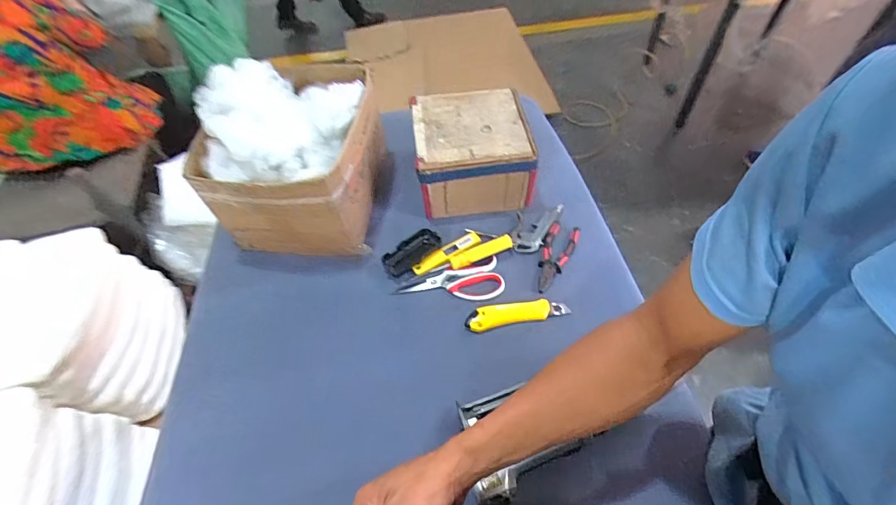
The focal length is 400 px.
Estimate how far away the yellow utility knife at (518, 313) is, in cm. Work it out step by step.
Opposite edges: (465, 323), (564, 304)
Real size across the line of sight ≈ 16.3 cm
Apparent size = sqrt((564 - 465)^2 + (323 - 304)^2) = 101 px
Depth = focal length * real size / apparent size = 400 * 16.3 / 101 = 64.6 cm
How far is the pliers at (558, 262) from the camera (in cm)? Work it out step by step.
Opposite edges: (559, 225), (538, 292)
Real size across the line of sight ≈ 12.4 cm
Apparent size = sqrt((559 - 538)^2 + (292 - 225)^2) = 70 px
Depth = focal length * real size / apparent size = 400 * 12.4 / 70 = 70.9 cm
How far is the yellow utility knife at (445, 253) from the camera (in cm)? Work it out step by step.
Opposite edges: (413, 272), (477, 233)
Real size across the line of sight ≈ 13.5 cm
Apparent size = sqrt((477 - 413)^2 + (272 - 233)^2) = 75 px
Depth = focal length * real size / apparent size = 400 * 13.5 / 75 = 72.0 cm
